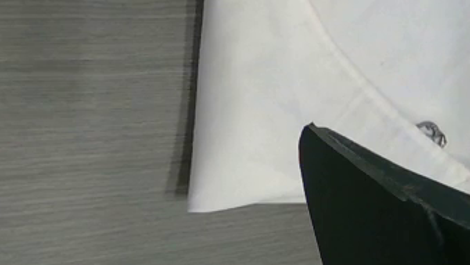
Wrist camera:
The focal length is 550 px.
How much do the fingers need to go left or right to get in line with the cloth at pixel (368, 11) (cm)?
Right by 16.4 cm
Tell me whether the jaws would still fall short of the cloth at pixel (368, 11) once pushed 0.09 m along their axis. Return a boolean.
True
